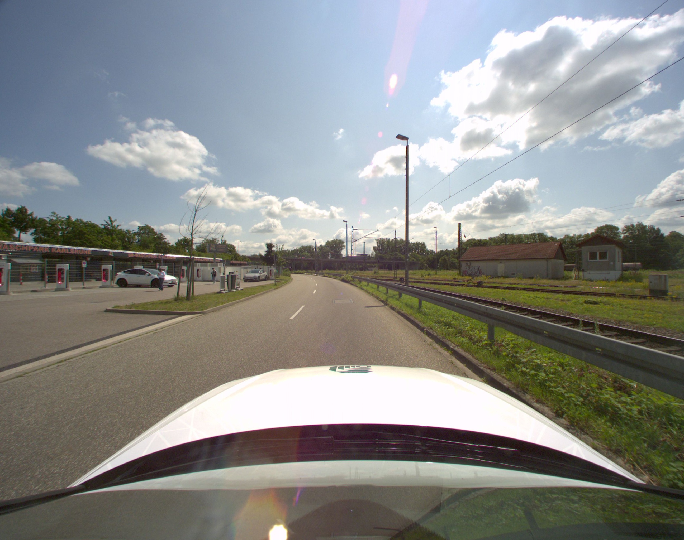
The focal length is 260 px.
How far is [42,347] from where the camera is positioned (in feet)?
17.9

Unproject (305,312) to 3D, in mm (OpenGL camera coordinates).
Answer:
(-1522, -1597, -9409)

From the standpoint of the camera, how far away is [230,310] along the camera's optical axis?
10478 mm

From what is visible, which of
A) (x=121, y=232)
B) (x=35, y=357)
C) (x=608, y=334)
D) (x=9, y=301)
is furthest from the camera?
(x=121, y=232)

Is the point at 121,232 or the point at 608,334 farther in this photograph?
the point at 121,232

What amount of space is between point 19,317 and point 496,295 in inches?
818

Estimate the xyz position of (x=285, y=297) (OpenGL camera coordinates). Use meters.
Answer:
(-3.54, -1.67, -14.84)

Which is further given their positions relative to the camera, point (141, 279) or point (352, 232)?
point (352, 232)

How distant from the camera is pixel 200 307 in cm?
1037

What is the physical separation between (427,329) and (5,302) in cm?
1882

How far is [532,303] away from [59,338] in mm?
16332

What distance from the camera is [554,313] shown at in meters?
8.98

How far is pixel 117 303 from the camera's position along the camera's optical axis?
39.1 ft

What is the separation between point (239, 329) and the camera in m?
6.84

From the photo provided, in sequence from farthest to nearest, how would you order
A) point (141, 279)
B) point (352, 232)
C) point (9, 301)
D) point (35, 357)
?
point (352, 232) > point (141, 279) > point (9, 301) > point (35, 357)

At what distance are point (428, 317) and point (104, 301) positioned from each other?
640 inches

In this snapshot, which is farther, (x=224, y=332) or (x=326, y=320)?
(x=326, y=320)

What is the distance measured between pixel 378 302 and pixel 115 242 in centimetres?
8270

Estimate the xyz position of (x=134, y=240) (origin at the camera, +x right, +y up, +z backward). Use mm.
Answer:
(-59291, 7825, -71549)

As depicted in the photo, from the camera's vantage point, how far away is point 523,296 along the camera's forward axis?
45.6 feet

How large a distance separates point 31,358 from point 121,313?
4.99 metres

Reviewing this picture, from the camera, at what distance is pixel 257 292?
17262 millimetres

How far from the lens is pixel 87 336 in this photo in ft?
20.7
